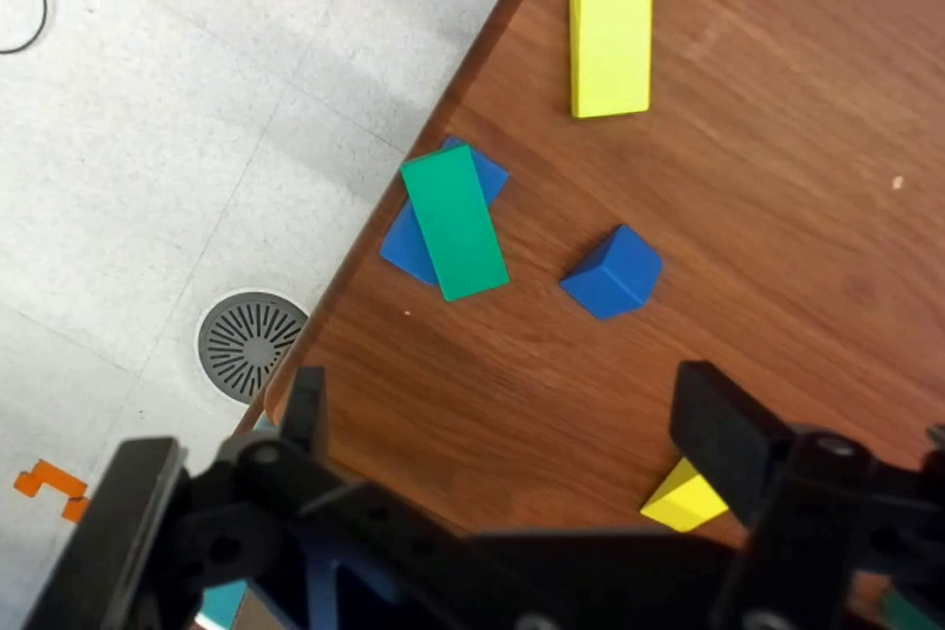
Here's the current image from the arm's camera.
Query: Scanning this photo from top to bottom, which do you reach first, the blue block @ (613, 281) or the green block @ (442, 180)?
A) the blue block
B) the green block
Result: B)
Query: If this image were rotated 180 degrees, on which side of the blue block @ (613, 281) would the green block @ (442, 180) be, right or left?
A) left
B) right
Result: B)
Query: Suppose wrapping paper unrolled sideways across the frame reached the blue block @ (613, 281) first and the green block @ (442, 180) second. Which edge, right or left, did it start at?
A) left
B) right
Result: B)
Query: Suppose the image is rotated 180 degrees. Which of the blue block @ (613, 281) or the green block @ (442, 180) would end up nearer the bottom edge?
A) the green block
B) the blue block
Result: A)
